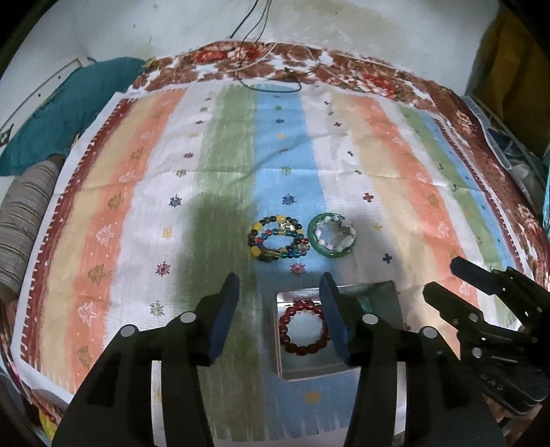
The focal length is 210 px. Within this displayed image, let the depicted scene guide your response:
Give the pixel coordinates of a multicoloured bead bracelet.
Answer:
(277,238)

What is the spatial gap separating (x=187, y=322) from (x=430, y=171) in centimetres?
58.7

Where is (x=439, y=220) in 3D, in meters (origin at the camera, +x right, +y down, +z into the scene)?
(0.340, -0.013, 0.354)

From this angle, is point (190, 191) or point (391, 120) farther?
point (391, 120)

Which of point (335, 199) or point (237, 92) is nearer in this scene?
point (335, 199)

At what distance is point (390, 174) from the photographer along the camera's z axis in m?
0.394

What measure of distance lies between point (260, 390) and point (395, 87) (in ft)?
3.386

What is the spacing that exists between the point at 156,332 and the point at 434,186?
0.561 meters

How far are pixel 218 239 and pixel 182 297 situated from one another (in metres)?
0.096

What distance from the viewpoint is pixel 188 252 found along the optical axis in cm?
27.3

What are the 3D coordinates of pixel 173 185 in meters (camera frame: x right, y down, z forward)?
(-0.180, -0.070, 0.327)

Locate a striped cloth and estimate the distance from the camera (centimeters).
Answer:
(344,144), 41.7 centimeters

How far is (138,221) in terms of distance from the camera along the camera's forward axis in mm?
286

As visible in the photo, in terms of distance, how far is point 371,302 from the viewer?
248 mm

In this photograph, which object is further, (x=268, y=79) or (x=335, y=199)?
(x=268, y=79)

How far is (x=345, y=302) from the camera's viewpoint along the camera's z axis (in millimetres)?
89

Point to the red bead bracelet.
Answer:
[303,327]

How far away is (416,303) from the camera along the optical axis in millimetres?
257

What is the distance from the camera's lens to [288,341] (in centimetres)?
22.6

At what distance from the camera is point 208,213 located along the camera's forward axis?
309mm

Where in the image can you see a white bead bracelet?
[336, 237]
